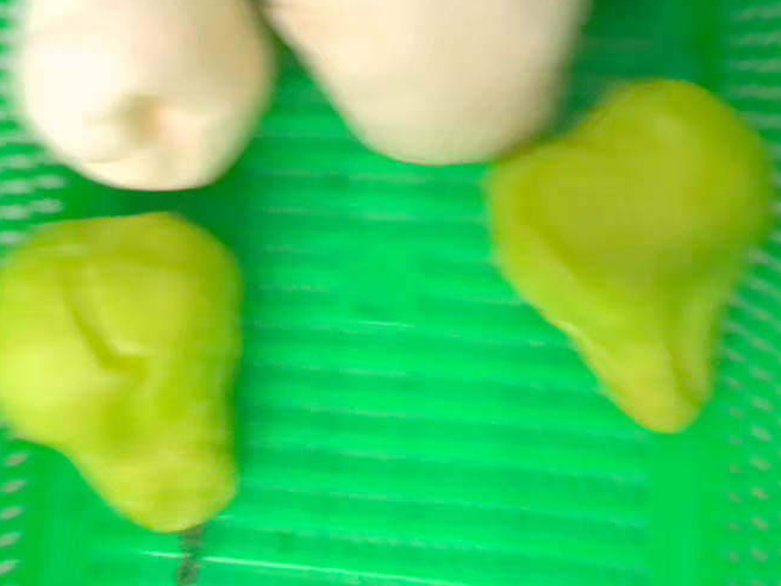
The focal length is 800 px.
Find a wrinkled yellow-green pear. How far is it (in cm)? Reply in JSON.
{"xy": [111, 312], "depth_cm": 20.6}
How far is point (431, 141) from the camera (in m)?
0.208
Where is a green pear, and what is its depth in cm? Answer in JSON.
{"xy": [635, 207], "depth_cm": 19.1}
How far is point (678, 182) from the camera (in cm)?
19.1
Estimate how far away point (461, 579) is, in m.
0.242
